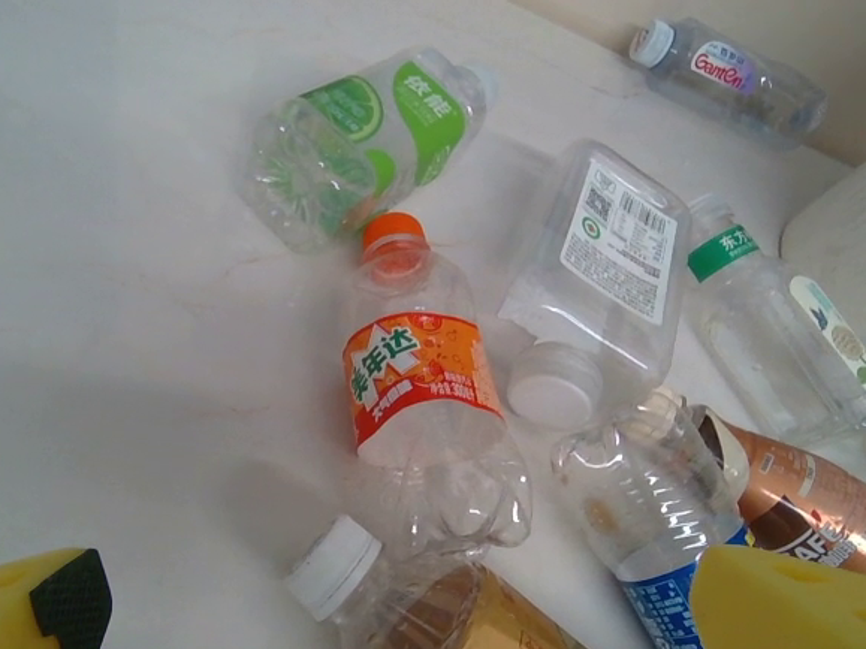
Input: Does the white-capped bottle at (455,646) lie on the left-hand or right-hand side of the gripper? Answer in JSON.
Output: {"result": "right"}
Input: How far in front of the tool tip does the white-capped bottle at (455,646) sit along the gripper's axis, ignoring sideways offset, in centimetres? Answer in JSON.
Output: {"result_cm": 4}
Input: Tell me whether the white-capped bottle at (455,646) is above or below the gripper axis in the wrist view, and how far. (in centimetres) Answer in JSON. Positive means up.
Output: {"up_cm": -7}
